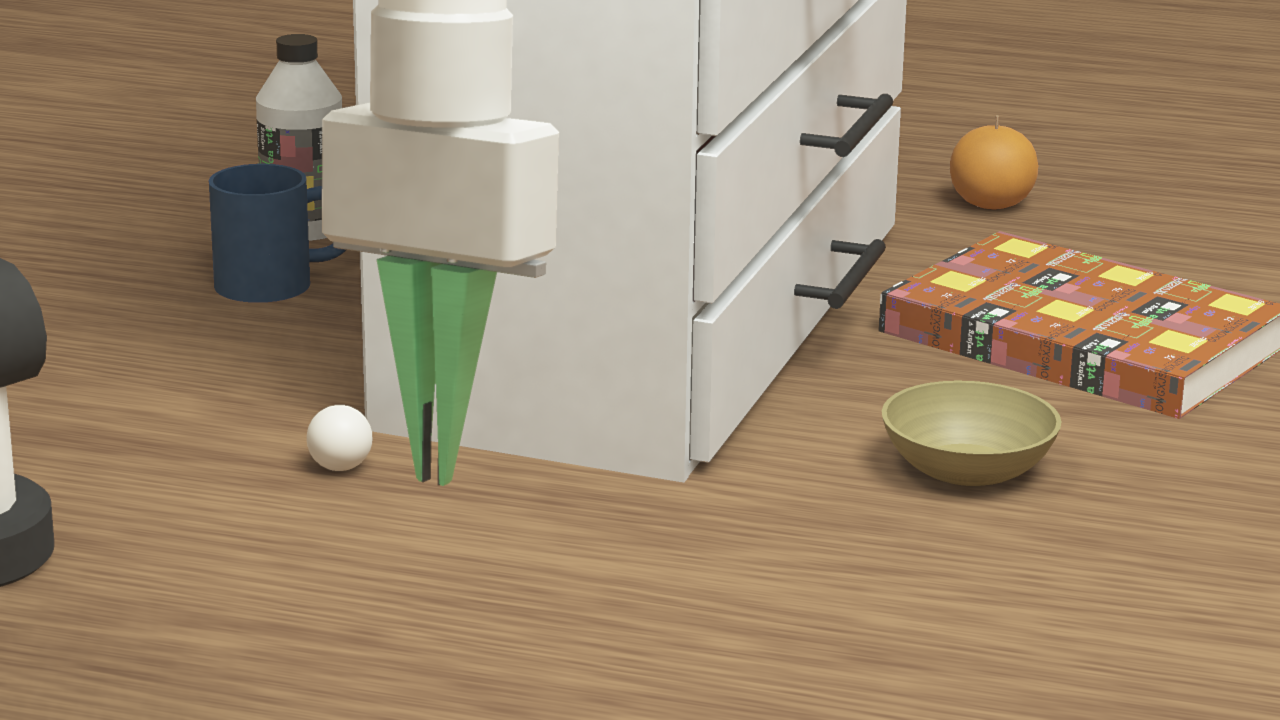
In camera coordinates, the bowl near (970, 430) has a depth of 170 cm.
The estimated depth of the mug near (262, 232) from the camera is 189 cm.
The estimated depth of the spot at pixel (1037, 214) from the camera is 210 cm.
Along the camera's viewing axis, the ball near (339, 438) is 164 cm out.
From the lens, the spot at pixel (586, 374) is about 165 cm away.
